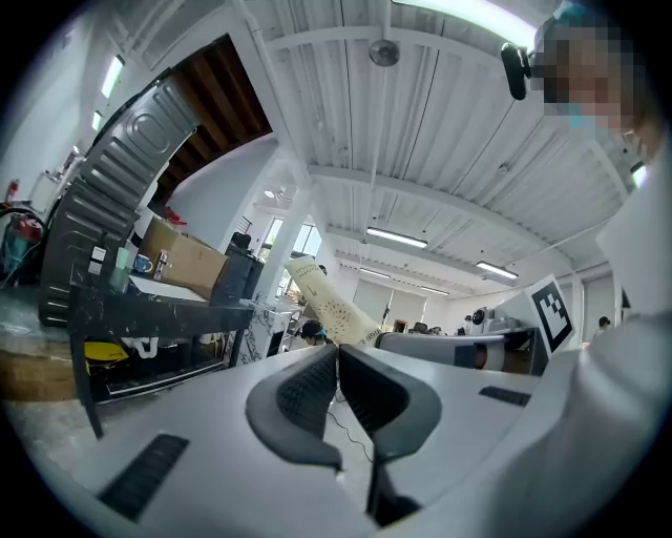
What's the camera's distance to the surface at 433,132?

117.3 cm

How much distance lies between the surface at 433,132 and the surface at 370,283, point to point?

401.4 cm

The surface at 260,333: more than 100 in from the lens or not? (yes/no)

No

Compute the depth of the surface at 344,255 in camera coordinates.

456.1 cm

